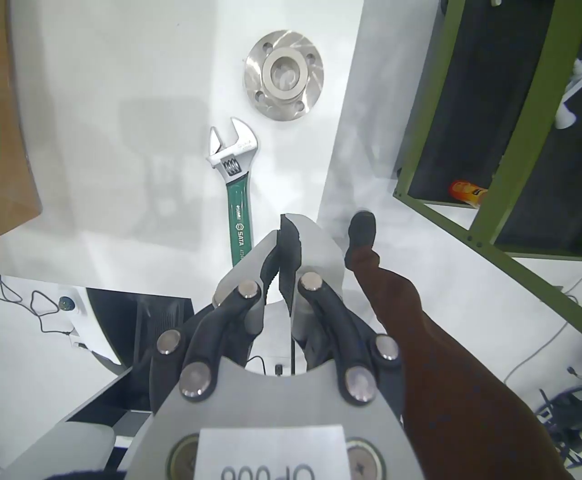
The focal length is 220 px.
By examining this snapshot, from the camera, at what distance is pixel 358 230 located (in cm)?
84.4

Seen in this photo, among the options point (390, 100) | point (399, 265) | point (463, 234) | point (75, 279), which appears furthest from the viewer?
point (399, 265)

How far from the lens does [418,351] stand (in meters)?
0.442

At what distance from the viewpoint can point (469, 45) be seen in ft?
1.664

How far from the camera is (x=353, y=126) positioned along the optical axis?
0.717 m

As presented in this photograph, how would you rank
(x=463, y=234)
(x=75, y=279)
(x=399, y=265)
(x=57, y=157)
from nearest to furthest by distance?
(x=57, y=157) → (x=75, y=279) → (x=463, y=234) → (x=399, y=265)

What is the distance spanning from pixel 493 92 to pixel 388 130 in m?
0.301

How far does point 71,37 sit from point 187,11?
0.088m

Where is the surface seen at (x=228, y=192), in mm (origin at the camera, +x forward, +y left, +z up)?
(187, 45, 34)

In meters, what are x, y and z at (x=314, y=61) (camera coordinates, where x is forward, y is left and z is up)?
(0.144, -0.023, 0.117)

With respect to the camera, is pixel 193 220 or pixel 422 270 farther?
pixel 422 270

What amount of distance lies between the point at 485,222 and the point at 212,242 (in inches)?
19.43

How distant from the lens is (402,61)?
63.7 centimetres

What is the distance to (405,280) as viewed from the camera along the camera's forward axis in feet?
2.028

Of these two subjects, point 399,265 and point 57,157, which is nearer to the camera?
point 57,157

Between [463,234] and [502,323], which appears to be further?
[502,323]

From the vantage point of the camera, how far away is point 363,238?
845 millimetres

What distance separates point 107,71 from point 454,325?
1.606 metres

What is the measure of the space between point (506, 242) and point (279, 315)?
36.67 inches

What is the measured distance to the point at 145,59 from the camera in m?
0.147

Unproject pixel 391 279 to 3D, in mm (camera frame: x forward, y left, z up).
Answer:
(649, -334, -145)

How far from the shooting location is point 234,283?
0.302 feet

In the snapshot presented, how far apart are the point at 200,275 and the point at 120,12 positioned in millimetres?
224
